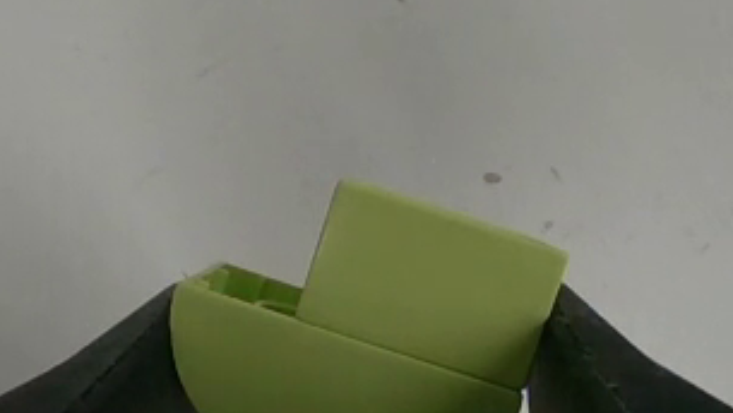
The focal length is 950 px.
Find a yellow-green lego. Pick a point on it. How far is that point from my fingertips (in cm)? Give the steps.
Where the fingertips would meet: pixel (368, 302), depth ≈ 14.9 cm
Yellow-green lego: pixel (373, 382), depth ≈ 12.5 cm
Forward = object depth - fingertip depth = 12.5 - 14.9 = -2.4 cm
Right of the fingertips ≈ 0.2 cm
Down from the fingertips ≈ 0.7 cm
Straight-line distance = √(forward² + right² + down²) = √((-2.4)² + 0.2² + 0.7²) = 2.5 cm
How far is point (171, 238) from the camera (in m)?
0.297
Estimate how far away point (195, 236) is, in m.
0.299
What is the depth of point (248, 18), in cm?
31.9
